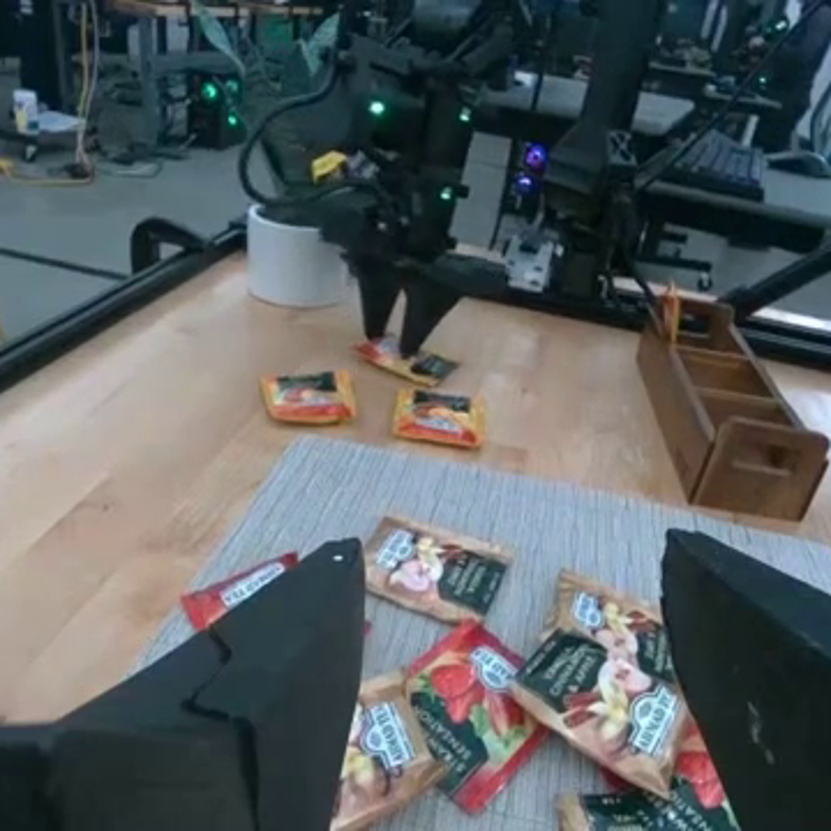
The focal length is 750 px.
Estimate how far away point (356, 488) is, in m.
0.450
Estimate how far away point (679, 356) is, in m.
0.586
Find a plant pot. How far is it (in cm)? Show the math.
Location: (296, 266)
Opposite edges: (297, 227), (297, 308)
Size in the image = 308 − 227 = 81 px
Real size ≈ 7.2 cm
Depth = focal length × real size ÷ size in the image = 750 × 7.2 ÷ 81 = 66.7 cm
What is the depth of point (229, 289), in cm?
69.0
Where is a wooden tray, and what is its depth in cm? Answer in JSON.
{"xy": [746, 453], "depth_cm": 46.2}
